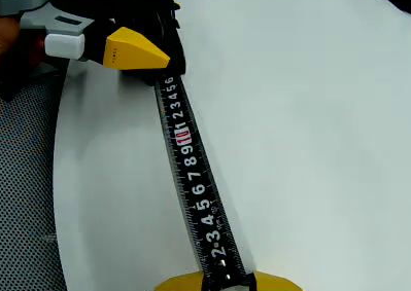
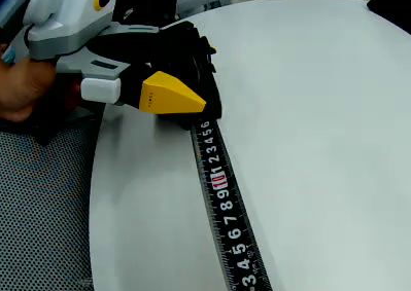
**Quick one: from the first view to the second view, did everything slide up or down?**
Down.

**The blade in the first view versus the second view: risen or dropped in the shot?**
Risen.

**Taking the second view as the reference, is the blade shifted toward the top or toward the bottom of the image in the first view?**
Toward the top.

